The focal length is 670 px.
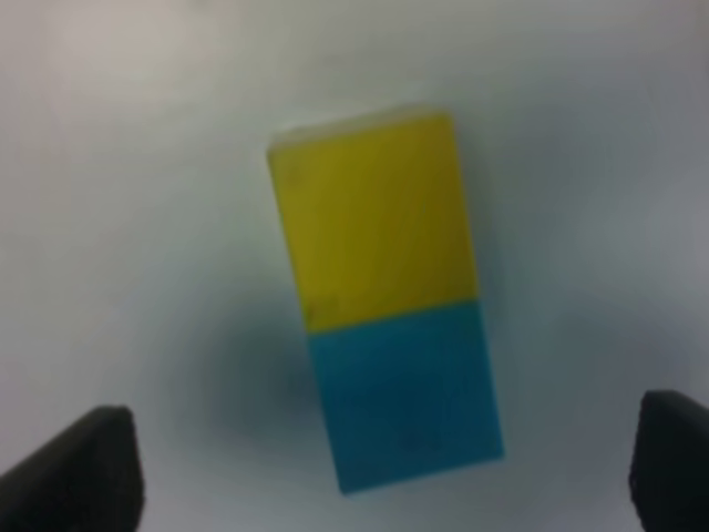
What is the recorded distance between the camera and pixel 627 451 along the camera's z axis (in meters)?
0.21

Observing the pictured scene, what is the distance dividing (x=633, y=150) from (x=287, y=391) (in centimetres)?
12.0

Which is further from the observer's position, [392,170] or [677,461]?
[392,170]

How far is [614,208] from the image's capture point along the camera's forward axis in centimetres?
19.5

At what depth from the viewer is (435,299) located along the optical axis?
15.5 centimetres

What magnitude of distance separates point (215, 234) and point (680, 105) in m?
0.13

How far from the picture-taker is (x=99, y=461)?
10.3 cm

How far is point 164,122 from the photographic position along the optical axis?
176 mm

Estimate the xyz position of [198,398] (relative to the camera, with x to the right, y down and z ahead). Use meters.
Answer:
(-0.045, 0.037, 0.193)

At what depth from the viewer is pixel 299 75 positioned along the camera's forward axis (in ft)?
0.58

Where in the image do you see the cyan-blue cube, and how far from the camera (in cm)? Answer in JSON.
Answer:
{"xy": [404, 392], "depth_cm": 15.9}

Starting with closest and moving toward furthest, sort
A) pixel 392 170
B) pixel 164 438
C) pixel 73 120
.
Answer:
1. pixel 392 170
2. pixel 73 120
3. pixel 164 438

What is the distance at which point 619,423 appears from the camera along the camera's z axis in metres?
0.21

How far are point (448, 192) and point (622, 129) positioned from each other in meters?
0.07

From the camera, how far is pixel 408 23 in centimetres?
17.8

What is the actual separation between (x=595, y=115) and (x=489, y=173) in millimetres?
33

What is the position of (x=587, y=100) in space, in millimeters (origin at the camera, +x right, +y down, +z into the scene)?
(64, -46, 188)

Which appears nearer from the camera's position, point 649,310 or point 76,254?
point 76,254
